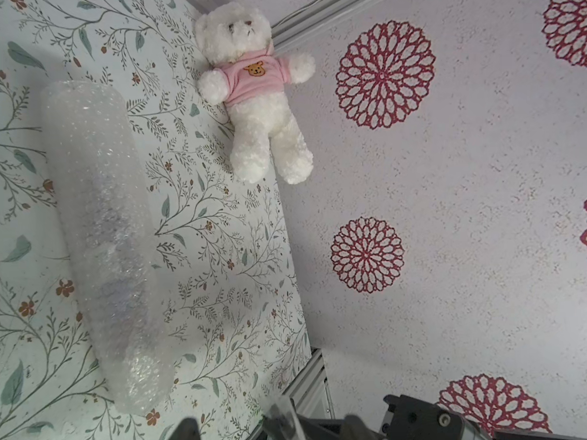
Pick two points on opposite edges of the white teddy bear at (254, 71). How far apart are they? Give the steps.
True size ≈ 28.6 cm
Endpoints: (254, 9), (254, 182)
Size in pixels = 182 − 9 = 173 px
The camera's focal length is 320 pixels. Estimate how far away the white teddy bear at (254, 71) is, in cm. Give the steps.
Depth = focal length × true size / size in pixels = 320 × 28.6 / 173 = 52.9 cm
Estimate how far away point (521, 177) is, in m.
0.63
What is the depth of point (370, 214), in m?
0.77
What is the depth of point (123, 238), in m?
0.30
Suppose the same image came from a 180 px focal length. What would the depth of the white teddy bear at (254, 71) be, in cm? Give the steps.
Depth = focal length × true size / size in pixels = 180 × 28.6 / 173 = 29.8 cm
